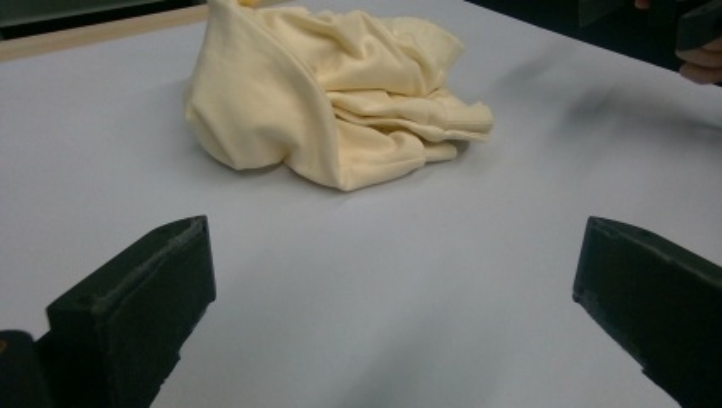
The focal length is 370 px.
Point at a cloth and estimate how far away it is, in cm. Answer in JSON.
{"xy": [319, 97], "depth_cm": 21.2}
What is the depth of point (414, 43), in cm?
27.3
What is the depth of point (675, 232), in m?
0.257
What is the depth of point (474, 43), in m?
0.456
